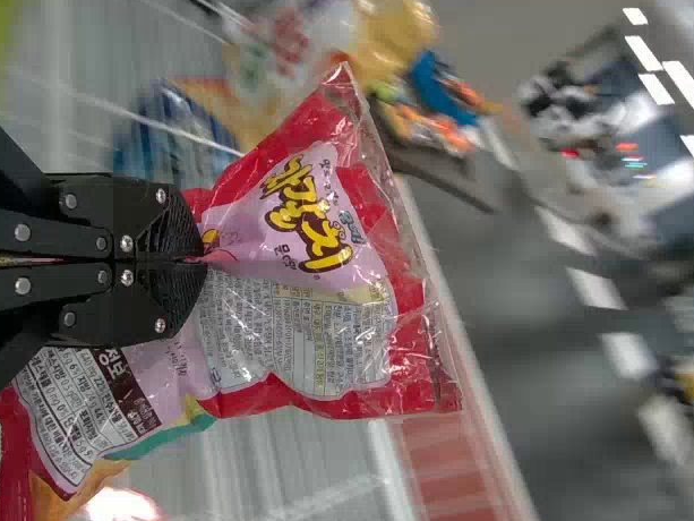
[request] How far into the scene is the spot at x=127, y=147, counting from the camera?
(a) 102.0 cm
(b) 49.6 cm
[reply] (b)
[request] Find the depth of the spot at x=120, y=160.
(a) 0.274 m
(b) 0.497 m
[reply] (b)
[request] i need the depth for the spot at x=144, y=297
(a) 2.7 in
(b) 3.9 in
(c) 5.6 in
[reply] (c)
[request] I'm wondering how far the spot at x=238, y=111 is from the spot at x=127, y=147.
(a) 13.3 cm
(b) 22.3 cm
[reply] (a)
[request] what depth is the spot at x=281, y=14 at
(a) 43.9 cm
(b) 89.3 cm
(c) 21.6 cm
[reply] (a)
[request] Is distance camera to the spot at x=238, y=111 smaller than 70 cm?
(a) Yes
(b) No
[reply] (a)
